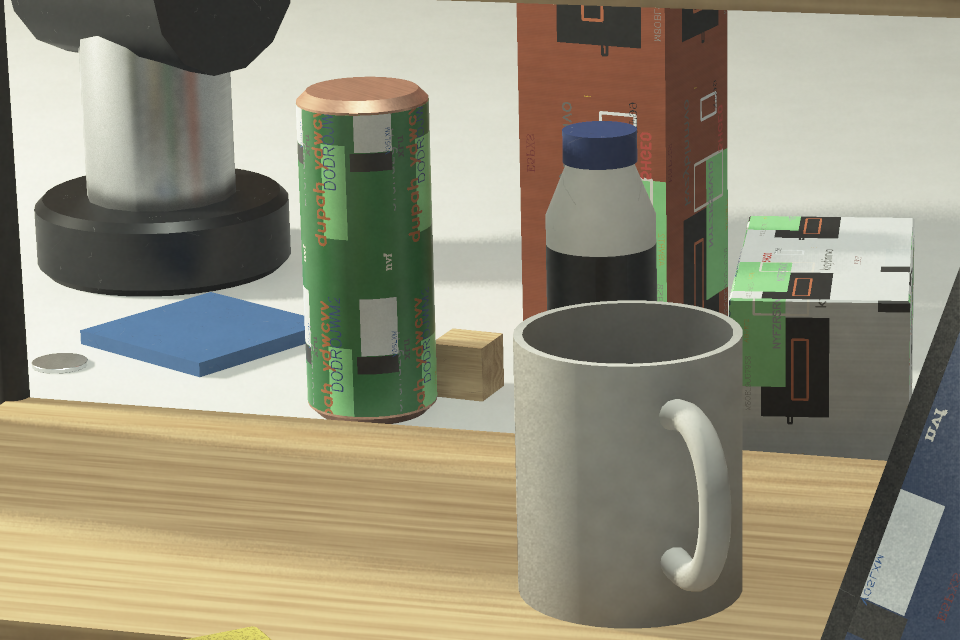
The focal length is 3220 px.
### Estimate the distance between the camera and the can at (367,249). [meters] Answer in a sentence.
The can at (367,249) sits 1.28 m from the camera.

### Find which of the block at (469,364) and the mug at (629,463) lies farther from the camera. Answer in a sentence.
Of the block at (469,364) and the mug at (629,463), the more remote from the camera is the block.

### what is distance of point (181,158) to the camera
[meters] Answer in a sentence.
In this image, the depth of point (181,158) is roughly 1.50 m.

